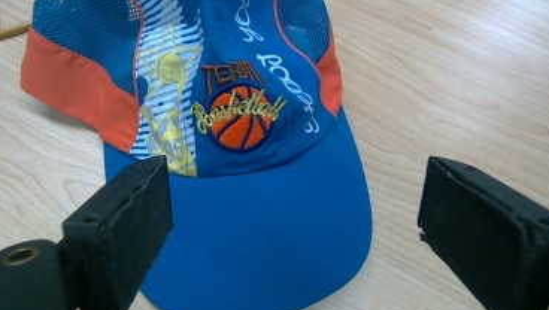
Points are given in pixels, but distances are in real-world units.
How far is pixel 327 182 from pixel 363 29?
17.5 centimetres

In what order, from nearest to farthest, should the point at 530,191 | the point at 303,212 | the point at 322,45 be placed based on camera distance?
the point at 303,212
the point at 322,45
the point at 530,191

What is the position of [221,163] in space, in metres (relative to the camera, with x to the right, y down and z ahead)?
(-0.026, 0.004, 0.159)

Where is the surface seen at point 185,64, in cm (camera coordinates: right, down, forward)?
(-4.3, -4.3, 15.3)

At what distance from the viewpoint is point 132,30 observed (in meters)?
0.170

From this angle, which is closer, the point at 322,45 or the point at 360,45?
the point at 322,45

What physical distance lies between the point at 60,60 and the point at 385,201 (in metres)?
0.213

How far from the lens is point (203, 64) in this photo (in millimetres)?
139

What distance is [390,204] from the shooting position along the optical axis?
21.0cm

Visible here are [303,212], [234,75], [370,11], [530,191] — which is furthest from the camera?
[370,11]

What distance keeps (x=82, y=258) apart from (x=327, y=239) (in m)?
0.127

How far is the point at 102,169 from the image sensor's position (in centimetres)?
19.0

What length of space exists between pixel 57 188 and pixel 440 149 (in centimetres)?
25.2

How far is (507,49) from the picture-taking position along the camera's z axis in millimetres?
308

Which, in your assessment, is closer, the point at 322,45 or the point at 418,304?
the point at 418,304

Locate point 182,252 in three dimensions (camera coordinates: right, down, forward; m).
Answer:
(-0.043, 0.046, 0.152)

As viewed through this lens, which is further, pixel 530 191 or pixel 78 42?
pixel 530 191

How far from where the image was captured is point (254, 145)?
6.21 inches

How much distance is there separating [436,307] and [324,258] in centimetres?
7.7

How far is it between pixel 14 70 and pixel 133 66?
0.382 feet

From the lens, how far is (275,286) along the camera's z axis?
15.2cm

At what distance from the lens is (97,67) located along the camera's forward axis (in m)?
0.185

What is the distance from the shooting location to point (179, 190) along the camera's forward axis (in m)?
0.162
